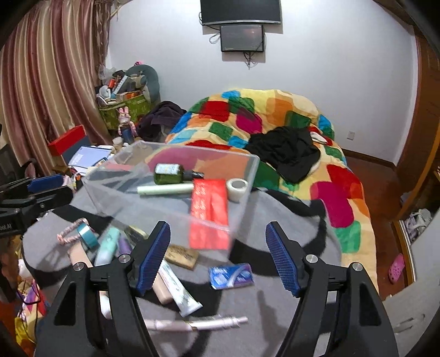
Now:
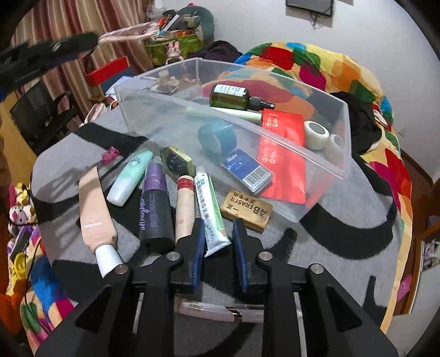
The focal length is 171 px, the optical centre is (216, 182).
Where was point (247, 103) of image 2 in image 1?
[181, 177]
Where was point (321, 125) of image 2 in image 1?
[242, 180]
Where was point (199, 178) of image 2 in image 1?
hidden
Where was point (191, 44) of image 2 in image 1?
[140, 105]
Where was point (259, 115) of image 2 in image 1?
[191, 185]
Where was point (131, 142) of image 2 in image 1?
[101, 220]
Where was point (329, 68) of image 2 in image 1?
[263, 108]
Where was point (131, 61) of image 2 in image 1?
[87, 128]
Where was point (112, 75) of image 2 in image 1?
[71, 144]
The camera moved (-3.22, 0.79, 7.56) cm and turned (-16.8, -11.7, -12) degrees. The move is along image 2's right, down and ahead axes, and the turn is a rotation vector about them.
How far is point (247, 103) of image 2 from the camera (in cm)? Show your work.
Match in image 1: (181, 177)
Lens distortion: too large to triangulate
Estimated depth ≈ 21.9 cm
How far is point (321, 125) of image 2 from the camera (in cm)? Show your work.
Match in image 1: (242, 180)
Lens distortion: too large to triangulate
Estimated depth ≈ 19.3 cm
